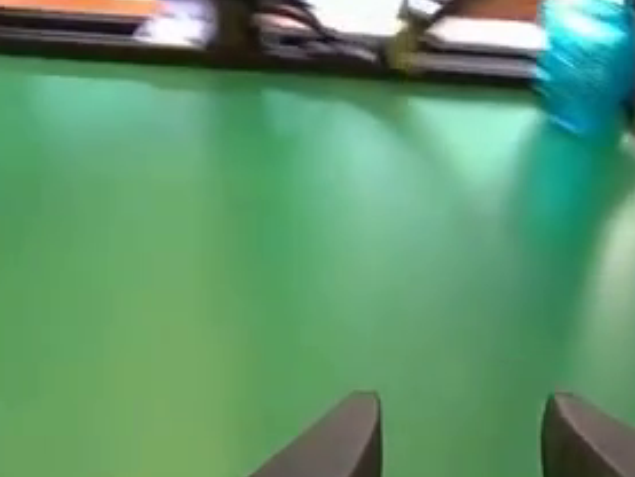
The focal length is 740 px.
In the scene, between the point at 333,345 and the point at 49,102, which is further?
the point at 49,102

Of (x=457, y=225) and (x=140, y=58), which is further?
(x=140, y=58)

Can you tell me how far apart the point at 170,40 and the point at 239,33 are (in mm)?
75

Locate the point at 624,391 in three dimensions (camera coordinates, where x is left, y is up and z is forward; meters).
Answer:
(-0.175, -0.087, 0.404)

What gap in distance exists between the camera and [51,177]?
56.3cm

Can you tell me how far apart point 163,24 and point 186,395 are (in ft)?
1.616

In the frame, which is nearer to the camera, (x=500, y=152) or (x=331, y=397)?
(x=331, y=397)

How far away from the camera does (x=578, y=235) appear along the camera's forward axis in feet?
1.744

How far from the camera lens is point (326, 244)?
1.671 ft

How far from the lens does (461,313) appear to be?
0.455 metres

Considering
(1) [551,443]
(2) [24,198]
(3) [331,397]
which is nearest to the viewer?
(1) [551,443]

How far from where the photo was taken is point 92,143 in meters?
0.608

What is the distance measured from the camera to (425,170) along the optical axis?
1.957 feet

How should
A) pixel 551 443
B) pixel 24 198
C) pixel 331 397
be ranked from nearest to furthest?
pixel 551 443
pixel 331 397
pixel 24 198

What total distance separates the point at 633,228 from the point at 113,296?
373mm

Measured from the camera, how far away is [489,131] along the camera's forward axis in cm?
66.0

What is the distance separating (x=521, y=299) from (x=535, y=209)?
0.114 m

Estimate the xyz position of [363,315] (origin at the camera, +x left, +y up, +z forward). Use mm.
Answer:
(-29, -47, 449)

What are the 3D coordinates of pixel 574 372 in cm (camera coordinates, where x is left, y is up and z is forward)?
(-14.9, -7.8, 41.5)

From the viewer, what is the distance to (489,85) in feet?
2.409

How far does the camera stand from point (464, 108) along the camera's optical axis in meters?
0.697

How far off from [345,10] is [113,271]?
44.1cm

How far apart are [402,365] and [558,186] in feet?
0.826
